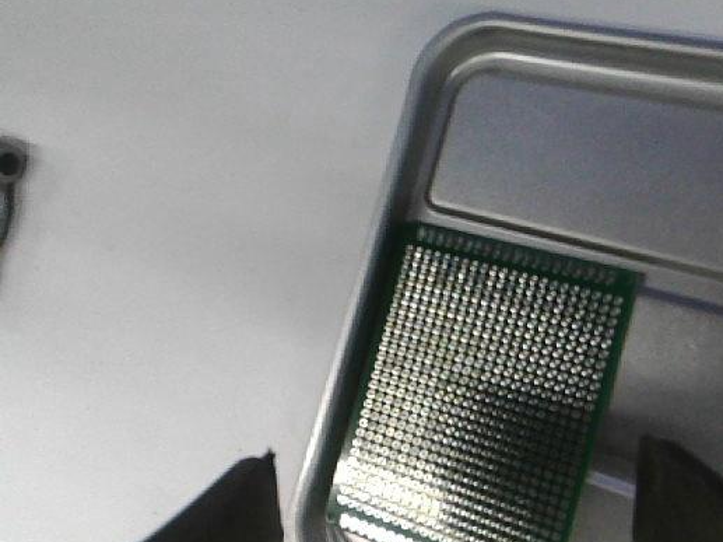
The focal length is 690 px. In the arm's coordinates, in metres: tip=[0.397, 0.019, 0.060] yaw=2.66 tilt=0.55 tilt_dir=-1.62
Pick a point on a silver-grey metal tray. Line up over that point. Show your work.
Silver-grey metal tray: pixel (722, 172)
Where the gripper would land: (511, 471)
Error right in the picture ≈ 0.052 m
Error up in the picture ≈ 0.068 m
Picture right, in the arm's axes = (cos(yaw), sin(yaw)) = (cos(2.66), sin(2.66)) = (-0.886, 0.463)
Picture up, in the arm's axes = (-sin(yaw), cos(yaw)) = (-0.463, -0.886)
Move = error right × picture right + error up × picture up = 0.052 × (-0.886, 0.463) + 0.068 × (-0.463, -0.886) = (-0.078, -0.036) m
Goal = tip + move = (0.397, 0.019) + (-0.078, -0.036) = (0.319, -0.017) m
Distance to move = √((-0.078)² + (-0.036)²) = 0.086 m
Lined up already (within 0.02 m)? 0.086 ≥ 0.02, so no
